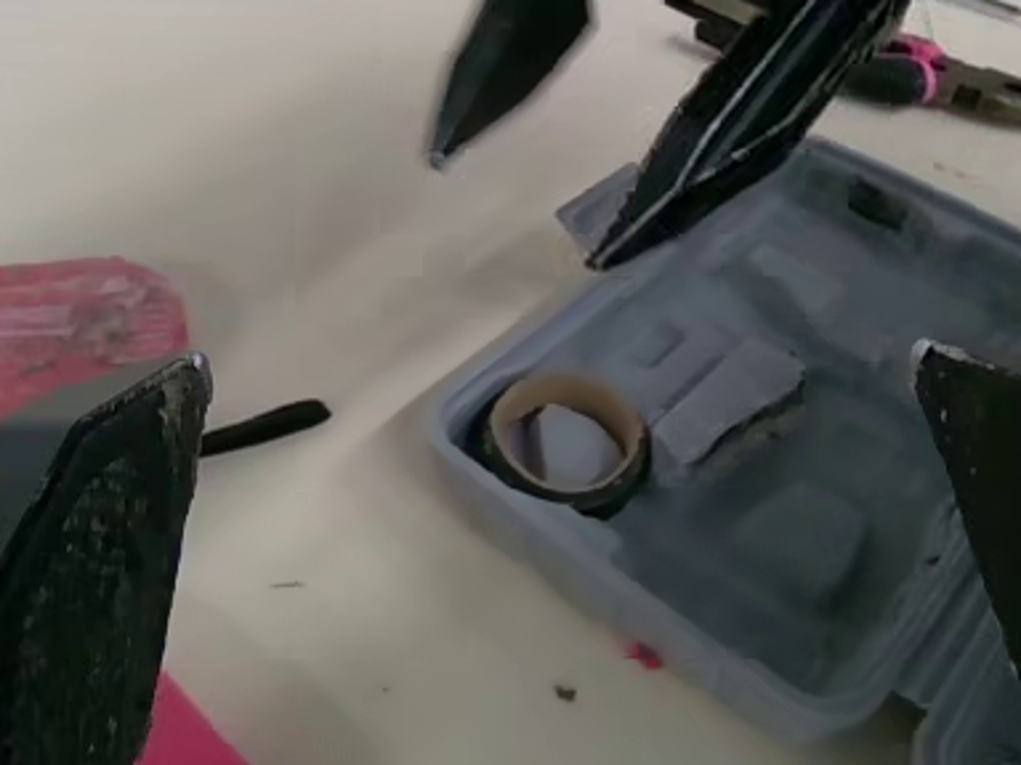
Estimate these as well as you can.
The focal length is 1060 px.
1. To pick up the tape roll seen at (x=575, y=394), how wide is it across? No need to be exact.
Maybe 4 cm.
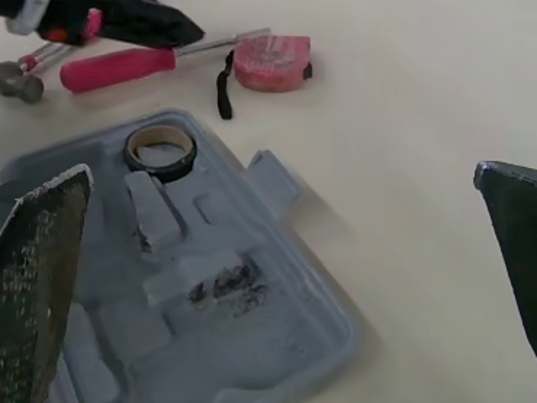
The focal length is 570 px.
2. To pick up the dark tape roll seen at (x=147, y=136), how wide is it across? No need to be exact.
Maybe 4 cm.
